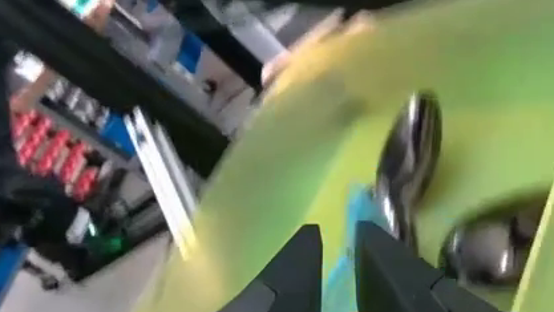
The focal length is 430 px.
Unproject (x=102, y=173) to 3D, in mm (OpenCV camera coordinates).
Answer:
(-1346, 135, 3364)

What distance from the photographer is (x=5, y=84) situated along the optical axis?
1.711 feet

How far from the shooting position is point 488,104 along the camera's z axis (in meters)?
0.22

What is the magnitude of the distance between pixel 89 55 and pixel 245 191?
0.461ft

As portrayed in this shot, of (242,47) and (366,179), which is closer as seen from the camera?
(366,179)

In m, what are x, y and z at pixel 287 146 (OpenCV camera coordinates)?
(0.007, -0.006, 0.274)

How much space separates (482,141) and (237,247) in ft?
0.48

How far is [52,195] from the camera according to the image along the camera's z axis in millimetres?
451

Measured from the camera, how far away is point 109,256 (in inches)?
18.53

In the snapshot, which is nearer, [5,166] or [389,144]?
[389,144]

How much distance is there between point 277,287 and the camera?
0.07 metres

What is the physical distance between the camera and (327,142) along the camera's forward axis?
28.8cm

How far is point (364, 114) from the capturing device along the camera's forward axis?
0.935 ft

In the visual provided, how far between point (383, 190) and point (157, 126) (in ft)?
0.60

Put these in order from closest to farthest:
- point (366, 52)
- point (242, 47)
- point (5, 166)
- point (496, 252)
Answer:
point (496, 252) → point (366, 52) → point (5, 166) → point (242, 47)

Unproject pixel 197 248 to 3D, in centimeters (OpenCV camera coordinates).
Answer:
(-4.5, 5.2, 24.2)

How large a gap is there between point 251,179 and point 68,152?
346.9cm

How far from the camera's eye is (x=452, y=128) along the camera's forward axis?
23.2 cm

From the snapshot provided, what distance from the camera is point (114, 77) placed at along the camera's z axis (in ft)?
0.98

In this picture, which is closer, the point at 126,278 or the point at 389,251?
the point at 389,251

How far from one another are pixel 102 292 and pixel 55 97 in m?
1.19

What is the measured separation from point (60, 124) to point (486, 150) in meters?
2.35

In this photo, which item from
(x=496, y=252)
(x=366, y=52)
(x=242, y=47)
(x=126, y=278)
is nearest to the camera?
(x=496, y=252)
